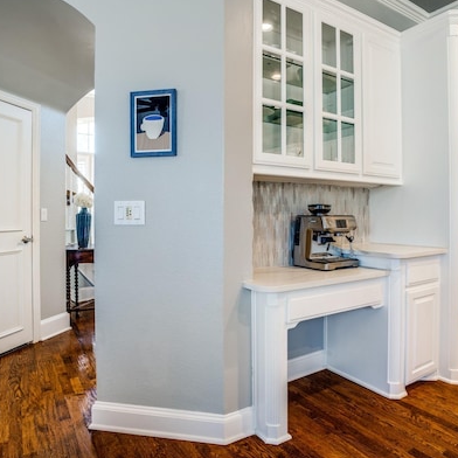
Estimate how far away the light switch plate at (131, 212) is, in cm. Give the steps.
Opposite edges: (113, 212), (145, 212)
Real size ~ 15.5 cm
Apparent size = 145 - 113 = 32 px
Focal length ~ 360 px
Distance from the camera = focal length * real size / apparent size = 360 * 15.5 / 32 = 174.4 cm
